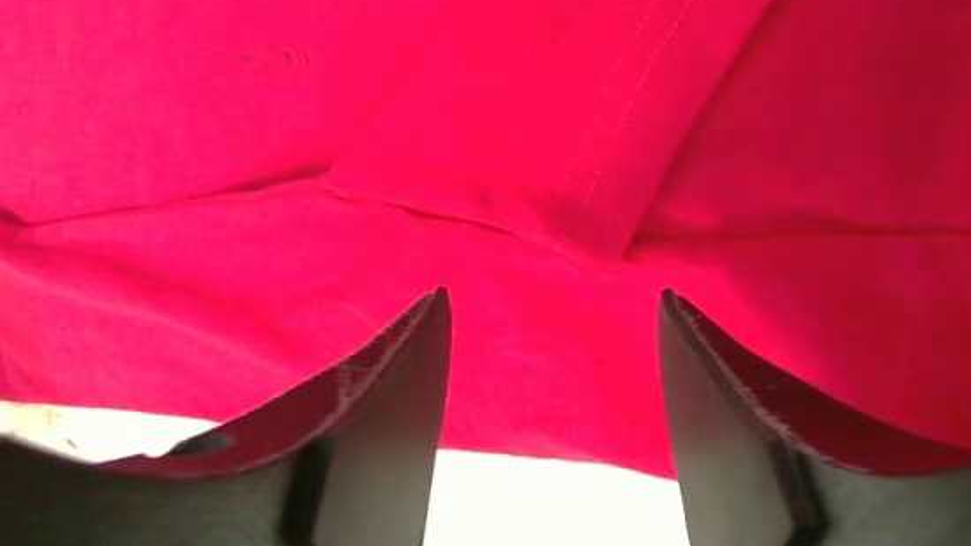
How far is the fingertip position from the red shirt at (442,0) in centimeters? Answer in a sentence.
The red shirt at (442,0) lies roughly 8.9 centimetres from the fingertips.
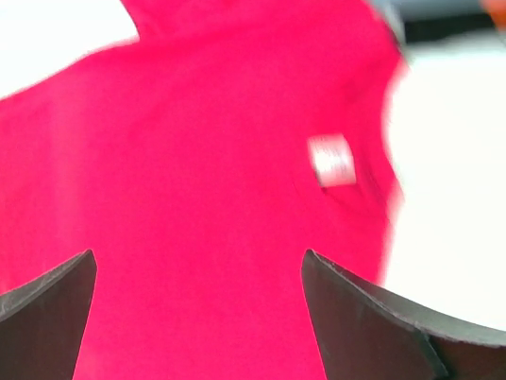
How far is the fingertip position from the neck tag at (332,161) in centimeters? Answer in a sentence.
The neck tag at (332,161) lies roughly 19.9 centimetres from the fingertips.
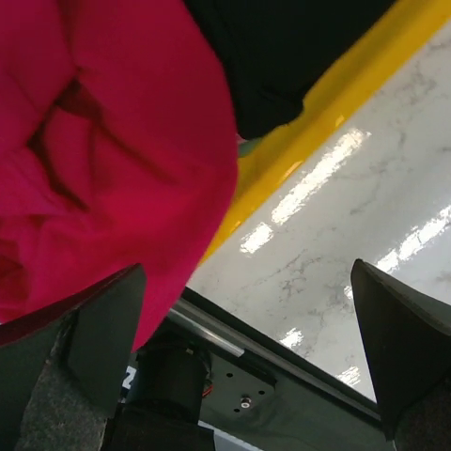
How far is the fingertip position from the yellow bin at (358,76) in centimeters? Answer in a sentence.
The yellow bin at (358,76) lies roughly 10.0 centimetres from the fingertips.
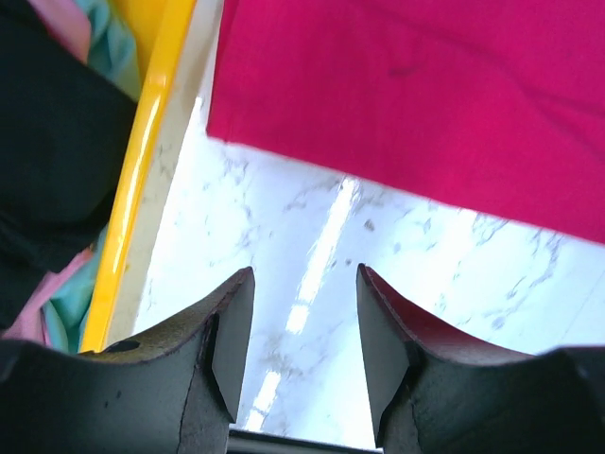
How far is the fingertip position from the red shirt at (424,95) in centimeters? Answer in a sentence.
The red shirt at (424,95) lies roughly 17.9 centimetres from the fingertips.
